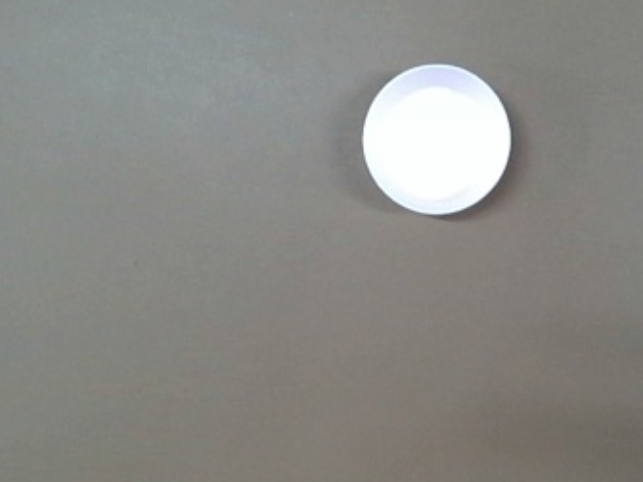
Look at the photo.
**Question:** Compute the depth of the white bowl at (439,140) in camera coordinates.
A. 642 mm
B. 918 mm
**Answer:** A

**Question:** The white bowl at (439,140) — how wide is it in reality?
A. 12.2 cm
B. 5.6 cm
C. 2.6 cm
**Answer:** A

